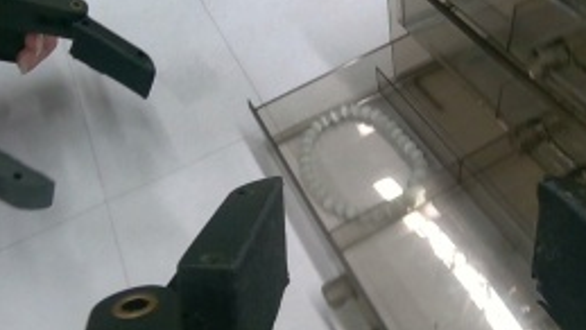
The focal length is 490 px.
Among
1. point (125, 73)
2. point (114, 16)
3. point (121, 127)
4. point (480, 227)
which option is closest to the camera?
point (480, 227)

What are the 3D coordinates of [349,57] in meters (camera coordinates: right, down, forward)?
(0.034, -0.062, 0.286)

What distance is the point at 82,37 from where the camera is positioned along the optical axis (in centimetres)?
23.9

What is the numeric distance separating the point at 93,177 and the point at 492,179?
200 mm

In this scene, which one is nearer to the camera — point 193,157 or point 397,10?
point 397,10

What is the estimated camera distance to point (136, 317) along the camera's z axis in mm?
68

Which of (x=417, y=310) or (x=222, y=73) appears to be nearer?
(x=417, y=310)

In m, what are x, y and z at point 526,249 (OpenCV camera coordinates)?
(0.095, 0.035, 0.188)

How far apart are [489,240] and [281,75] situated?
0.500 ft

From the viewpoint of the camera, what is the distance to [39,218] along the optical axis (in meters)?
0.26

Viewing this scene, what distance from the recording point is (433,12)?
0.20 meters

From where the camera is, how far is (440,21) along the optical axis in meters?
0.20

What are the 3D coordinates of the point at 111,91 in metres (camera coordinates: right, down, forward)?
(-0.105, -0.043, 0.310)

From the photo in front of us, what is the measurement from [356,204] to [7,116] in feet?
0.72

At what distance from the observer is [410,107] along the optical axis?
0.821 ft

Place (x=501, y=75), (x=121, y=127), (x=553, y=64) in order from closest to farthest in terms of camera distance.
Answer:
(x=553, y=64)
(x=501, y=75)
(x=121, y=127)

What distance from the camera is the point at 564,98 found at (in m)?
0.13

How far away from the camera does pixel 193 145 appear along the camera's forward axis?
268 mm

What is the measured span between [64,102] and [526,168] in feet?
0.86

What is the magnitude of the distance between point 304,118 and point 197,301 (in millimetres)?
196

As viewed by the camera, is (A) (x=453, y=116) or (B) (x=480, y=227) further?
(A) (x=453, y=116)

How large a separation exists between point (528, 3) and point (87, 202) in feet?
0.72

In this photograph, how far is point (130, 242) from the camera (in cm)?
23.8
